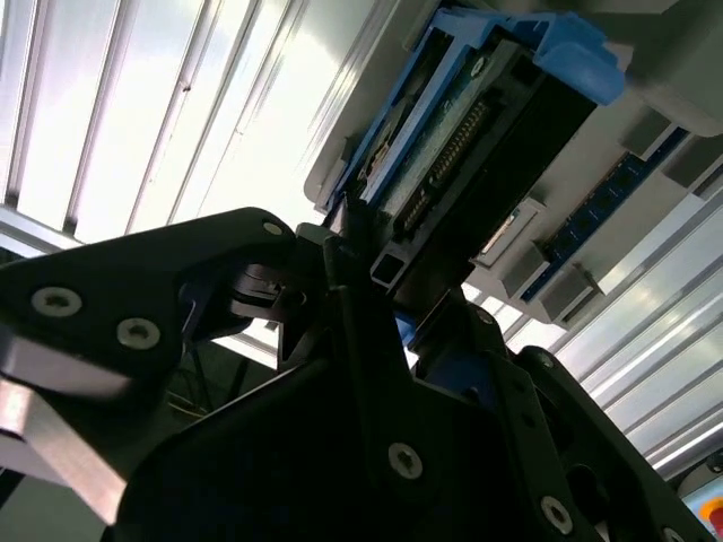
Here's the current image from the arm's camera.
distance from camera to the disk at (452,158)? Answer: Estimated at 4.6 in.
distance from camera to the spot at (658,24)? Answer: Estimated at 5.1 in.
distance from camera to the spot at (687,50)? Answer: Estimated at 4.5 in.
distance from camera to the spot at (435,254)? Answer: Estimated at 4.9 in.
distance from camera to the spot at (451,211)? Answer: Estimated at 4.6 in.
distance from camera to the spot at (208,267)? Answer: Estimated at 3.6 in.
